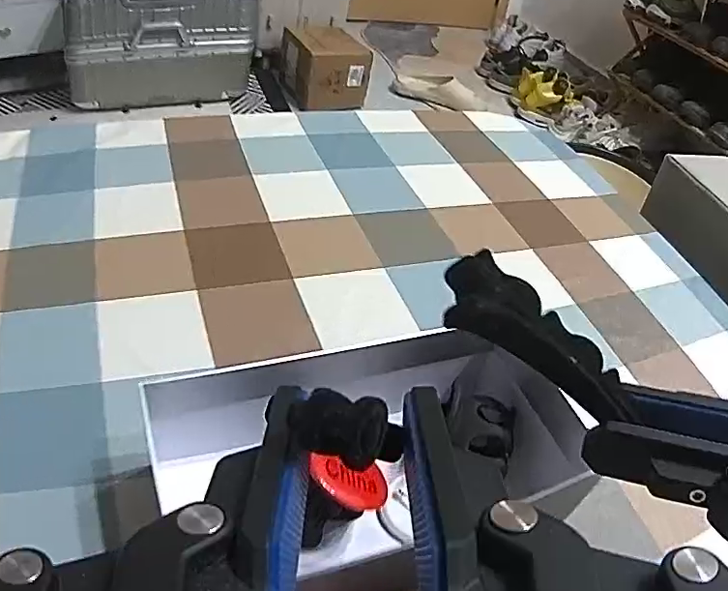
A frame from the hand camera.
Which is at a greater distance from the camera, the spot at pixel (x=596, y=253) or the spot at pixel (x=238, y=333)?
The spot at pixel (x=596, y=253) lies farther out.

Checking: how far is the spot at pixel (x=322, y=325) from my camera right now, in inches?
Somewhere near 14.1 inches.

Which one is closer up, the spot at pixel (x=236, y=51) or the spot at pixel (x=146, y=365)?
The spot at pixel (x=146, y=365) is closest.

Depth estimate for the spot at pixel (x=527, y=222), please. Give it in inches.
Estimated at 19.0 inches.

